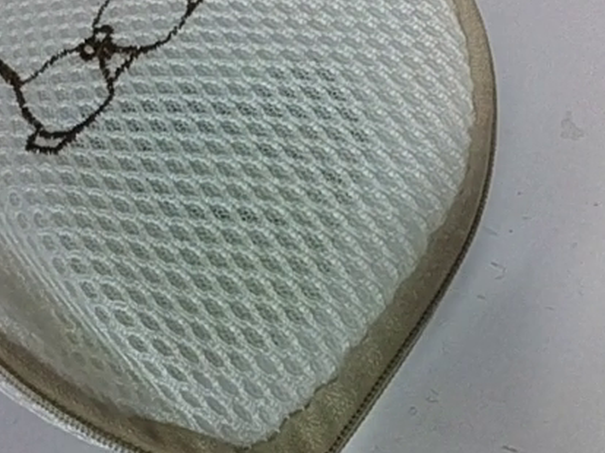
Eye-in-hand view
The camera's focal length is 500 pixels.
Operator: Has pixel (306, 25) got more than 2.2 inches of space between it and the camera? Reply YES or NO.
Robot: YES
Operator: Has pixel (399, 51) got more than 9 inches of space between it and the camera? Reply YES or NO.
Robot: NO
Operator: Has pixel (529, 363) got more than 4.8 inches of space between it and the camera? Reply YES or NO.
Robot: YES
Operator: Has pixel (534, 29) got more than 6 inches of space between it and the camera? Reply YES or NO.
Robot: YES
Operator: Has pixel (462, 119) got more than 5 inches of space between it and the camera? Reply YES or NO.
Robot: NO
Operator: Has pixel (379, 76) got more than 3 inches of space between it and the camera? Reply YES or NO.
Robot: YES
